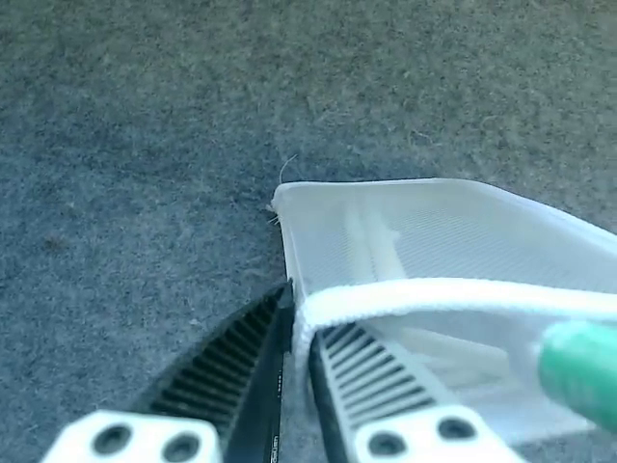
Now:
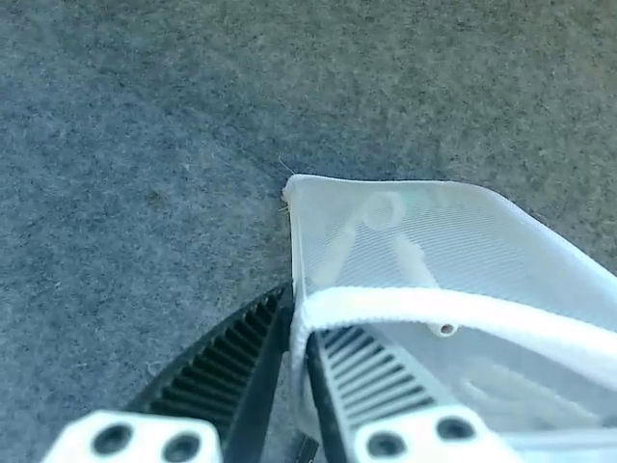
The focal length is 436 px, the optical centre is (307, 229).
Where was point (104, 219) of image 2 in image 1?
[7, 283]
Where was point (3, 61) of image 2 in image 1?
out of view
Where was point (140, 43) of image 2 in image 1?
out of view
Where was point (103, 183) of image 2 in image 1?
out of view
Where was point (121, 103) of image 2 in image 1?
out of view
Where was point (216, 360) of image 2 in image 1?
on the gripper
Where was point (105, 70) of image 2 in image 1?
out of view
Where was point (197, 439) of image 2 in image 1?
on the gripper
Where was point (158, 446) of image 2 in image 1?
on the gripper
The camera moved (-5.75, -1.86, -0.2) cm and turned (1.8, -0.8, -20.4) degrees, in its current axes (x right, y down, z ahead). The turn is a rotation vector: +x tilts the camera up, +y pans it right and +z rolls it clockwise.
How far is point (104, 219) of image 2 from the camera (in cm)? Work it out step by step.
Match in image 1: (7, 283)
Lens distortion: small
Corrected for the turn = (7, 283) rotated by (-1.8, 0.8, 20.4) degrees = (13, 190)
Shift in x = 13 − 104 = -91 px
Pixels from centre = 13 − 307 = -294 px
Depth = (focal length × move right − pixels from centre × move ahead) / shift = (436 × (-5.75) − (-294) × (-0.2)) / (-91) = (-2507 − 58.8) / (-91) = -2565.8 / (-91) = 28.2 cm
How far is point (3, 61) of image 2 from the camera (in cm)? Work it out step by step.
Match in image 1: out of view, so can't triangulate
Depth ≈ 29.9 cm
